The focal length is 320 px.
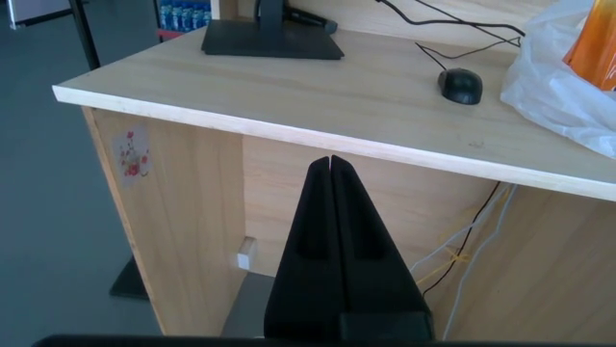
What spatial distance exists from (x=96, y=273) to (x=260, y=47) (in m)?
1.138

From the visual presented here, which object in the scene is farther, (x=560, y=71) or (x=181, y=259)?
(x=181, y=259)

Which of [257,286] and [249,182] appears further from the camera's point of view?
[257,286]

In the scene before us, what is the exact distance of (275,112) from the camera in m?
0.334

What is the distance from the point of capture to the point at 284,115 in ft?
1.087

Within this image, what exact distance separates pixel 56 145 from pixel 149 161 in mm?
1581

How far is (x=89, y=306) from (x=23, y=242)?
1.477 feet

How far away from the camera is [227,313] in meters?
1.043

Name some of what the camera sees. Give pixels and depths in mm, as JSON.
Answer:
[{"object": "bag", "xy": [563, 77], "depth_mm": 339}]

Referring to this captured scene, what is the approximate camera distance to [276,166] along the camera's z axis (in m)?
0.869

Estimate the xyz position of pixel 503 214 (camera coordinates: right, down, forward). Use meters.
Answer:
(0.487, 0.074, 0.751)

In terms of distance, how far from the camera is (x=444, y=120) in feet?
1.160

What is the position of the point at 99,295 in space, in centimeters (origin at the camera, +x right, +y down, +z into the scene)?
(-72.6, 39.9, 112.4)

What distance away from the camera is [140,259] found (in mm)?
505

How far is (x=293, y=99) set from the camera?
0.362m

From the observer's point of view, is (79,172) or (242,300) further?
(79,172)

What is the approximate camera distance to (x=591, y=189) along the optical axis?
0.287 m

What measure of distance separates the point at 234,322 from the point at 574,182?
39.94 inches
